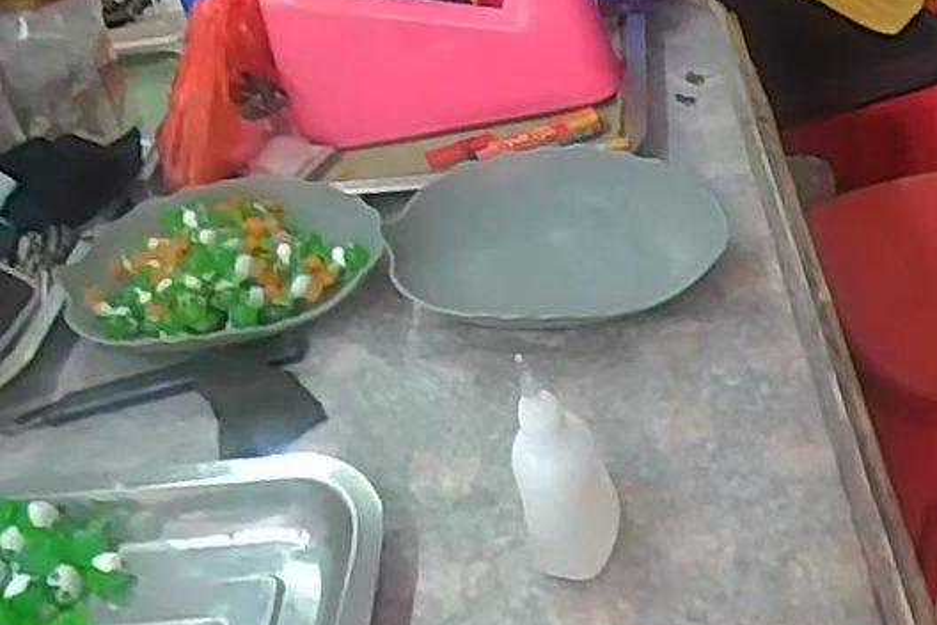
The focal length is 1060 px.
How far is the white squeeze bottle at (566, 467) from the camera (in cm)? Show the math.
Edge pixels: (521, 355), (577, 581)
True span ≈ 8.4 cm
Apparent span = √((577 - 521)² + (581 - 355)²) = 233 px
Depth = focal length × true span / apparent span = 1060 × 8.4 / 233 = 38.2 cm
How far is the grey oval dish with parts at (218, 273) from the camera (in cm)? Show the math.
Edge pixels: (67, 295), (382, 231)
True span ≈ 16.9 cm
Apparent span = √((382 - 67)² + (295 - 231)²) = 321 px
Depth = focal length × true span / apparent span = 1060 × 16.9 / 321 = 55.8 cm
